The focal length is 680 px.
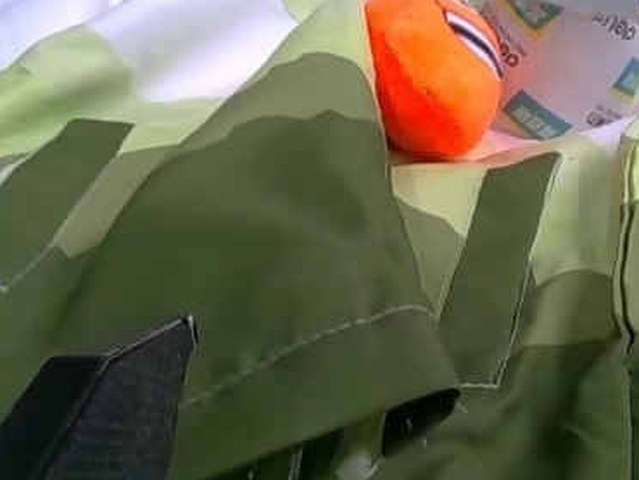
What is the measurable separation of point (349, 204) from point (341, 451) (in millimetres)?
54

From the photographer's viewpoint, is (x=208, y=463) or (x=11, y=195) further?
(x=11, y=195)

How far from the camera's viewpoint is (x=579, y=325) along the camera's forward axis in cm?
16.9

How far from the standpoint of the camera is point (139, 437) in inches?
3.20

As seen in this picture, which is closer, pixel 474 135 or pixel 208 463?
pixel 208 463

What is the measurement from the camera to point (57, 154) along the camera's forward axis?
7.95 inches

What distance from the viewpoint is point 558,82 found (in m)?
0.275

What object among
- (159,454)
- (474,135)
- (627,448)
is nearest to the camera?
(159,454)

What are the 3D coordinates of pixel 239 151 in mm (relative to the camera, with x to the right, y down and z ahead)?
(-19, -22, 174)

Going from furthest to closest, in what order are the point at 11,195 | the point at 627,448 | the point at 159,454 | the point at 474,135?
the point at 474,135 > the point at 11,195 > the point at 627,448 > the point at 159,454

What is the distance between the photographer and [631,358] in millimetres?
152

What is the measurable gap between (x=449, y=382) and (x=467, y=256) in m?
0.086

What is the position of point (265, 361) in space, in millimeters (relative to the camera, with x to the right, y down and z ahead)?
(-10, 22, 123)

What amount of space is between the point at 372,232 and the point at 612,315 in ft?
0.230

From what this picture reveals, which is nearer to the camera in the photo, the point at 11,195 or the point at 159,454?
the point at 159,454

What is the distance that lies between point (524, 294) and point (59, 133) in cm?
14.1

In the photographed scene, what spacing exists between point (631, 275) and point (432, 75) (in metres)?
0.100

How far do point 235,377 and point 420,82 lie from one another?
0.145 meters

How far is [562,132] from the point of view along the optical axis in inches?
11.21

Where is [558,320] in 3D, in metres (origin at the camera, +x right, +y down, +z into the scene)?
(0.063, 0.021, 0.173)

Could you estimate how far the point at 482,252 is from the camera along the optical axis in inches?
7.95

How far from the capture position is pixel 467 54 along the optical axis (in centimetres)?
24.1

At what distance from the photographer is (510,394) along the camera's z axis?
15.5 cm
